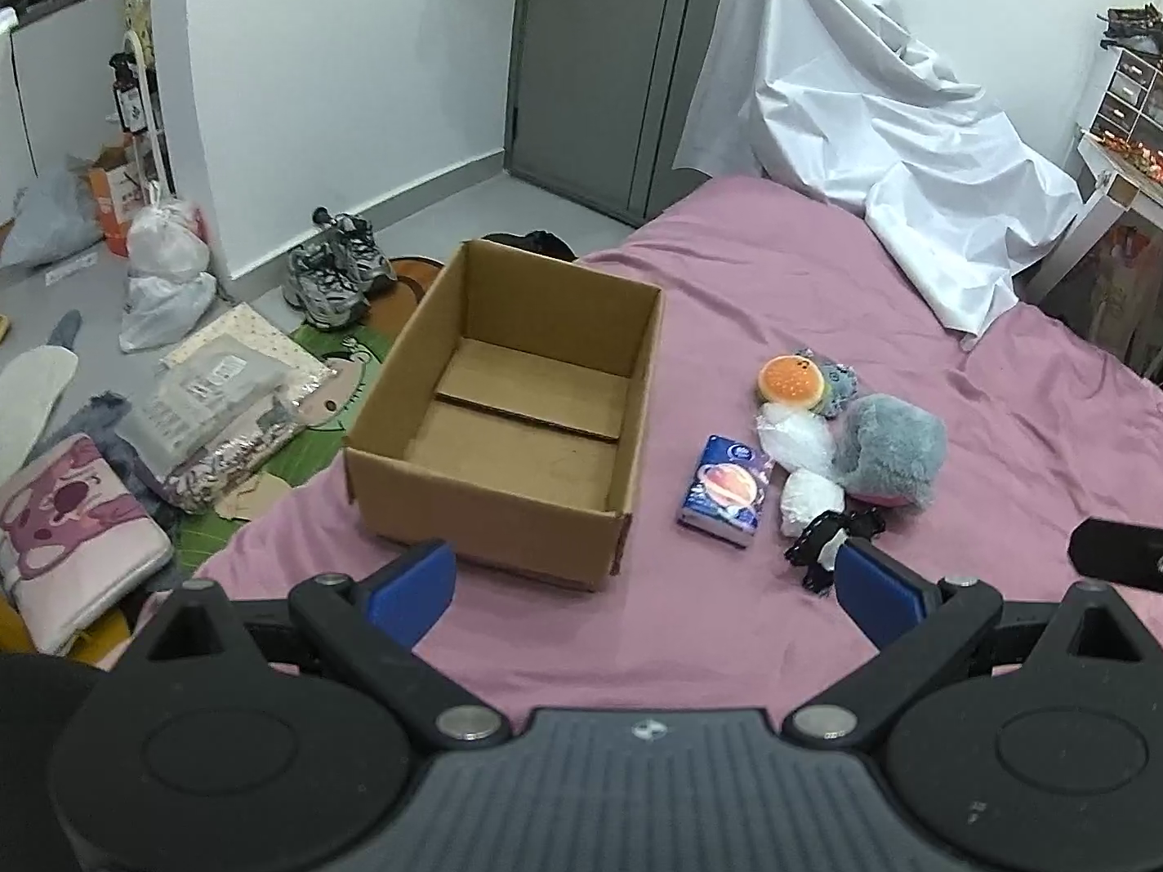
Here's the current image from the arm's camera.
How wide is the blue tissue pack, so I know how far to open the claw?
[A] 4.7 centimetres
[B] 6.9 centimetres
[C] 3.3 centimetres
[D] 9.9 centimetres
A
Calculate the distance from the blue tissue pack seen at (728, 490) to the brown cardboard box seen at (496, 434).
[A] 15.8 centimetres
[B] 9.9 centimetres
A
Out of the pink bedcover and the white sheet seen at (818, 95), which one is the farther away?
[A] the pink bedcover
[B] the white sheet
B
